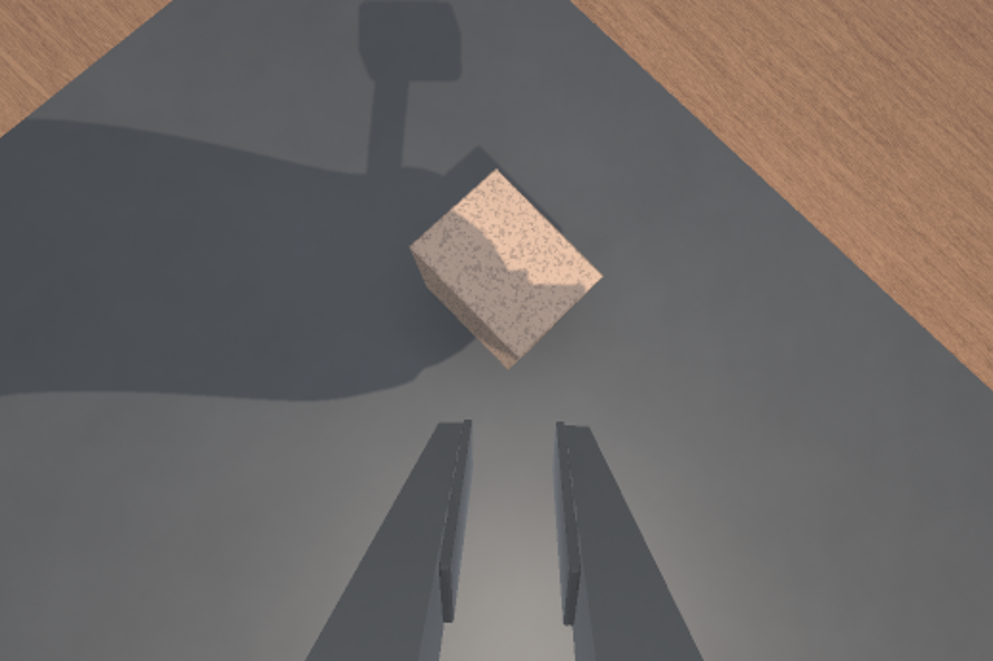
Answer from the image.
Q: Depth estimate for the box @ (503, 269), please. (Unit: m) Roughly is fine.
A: 0.21m from the camera.
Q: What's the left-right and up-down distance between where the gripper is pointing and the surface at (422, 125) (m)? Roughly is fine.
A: Go 0.06m to the left and 0.05m up.
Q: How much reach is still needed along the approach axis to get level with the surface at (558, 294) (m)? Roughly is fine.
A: Still 0.10m.
